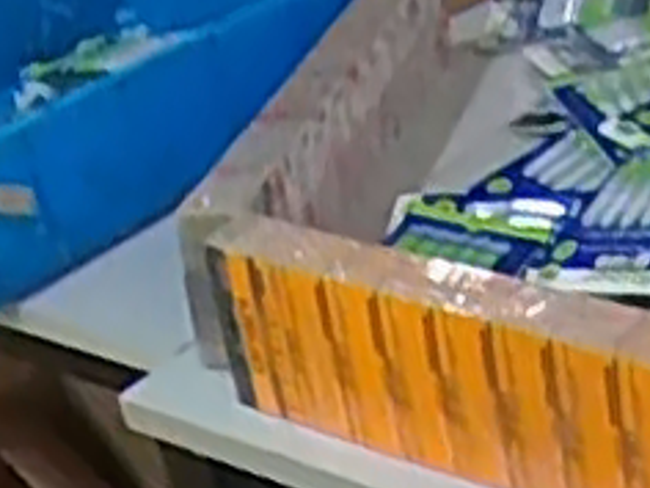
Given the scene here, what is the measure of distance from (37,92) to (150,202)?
0.940ft

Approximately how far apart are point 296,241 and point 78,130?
11.81 inches

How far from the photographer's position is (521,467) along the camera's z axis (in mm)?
842

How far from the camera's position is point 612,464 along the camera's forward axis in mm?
792

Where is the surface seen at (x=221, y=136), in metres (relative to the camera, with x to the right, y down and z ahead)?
(-0.082, -0.086, 1.278)

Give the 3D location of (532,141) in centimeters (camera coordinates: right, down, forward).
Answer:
(16.5, -8.1, 122.5)

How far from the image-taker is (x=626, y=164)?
3.530ft

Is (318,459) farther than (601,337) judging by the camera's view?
Yes

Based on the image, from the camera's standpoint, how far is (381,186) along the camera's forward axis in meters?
1.130

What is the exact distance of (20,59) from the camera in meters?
1.500

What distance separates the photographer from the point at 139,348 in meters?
1.082

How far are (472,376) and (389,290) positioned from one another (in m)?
0.066

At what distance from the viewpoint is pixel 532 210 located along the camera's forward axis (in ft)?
3.501

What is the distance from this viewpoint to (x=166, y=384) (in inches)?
40.90

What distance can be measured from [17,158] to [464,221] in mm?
318

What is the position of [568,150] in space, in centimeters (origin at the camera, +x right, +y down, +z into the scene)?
(18.3, -7.1, 115.4)

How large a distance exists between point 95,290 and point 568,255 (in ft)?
1.171

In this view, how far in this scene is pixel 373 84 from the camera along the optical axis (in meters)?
1.182

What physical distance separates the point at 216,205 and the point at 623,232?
0.264 metres
